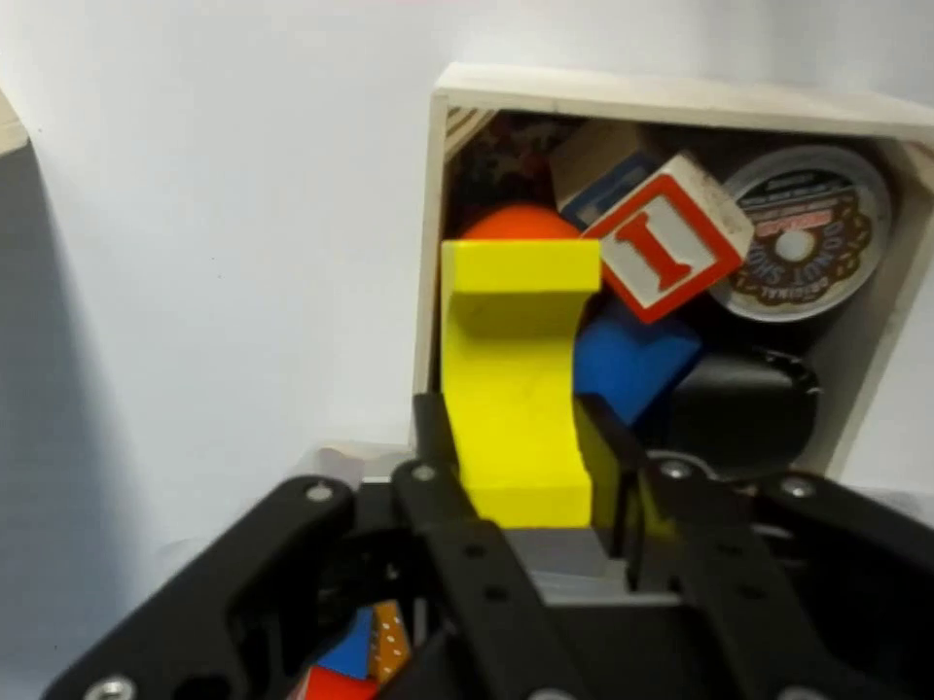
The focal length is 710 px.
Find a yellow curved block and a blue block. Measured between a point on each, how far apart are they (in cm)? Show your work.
Yellow curved block: at (517, 361), depth ≈ 16.9 cm
Blue block: at (628, 361), depth ≈ 20.6 cm
Difference in the image plane ≈ 3.9 cm
Depth difference = 20.6 − 16.9 = 3.7 cm
Total distance = √(difference in the image plane² + depth difference²) = √(3.9² + 3.7²) = 5.4 cm
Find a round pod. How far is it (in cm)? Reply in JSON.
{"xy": [799, 233], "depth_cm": 19.6}
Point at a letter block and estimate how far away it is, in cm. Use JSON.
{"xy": [658, 247], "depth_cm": 18.3}
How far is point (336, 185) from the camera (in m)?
0.258
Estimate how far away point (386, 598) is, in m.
0.124
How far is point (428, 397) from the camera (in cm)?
16.2
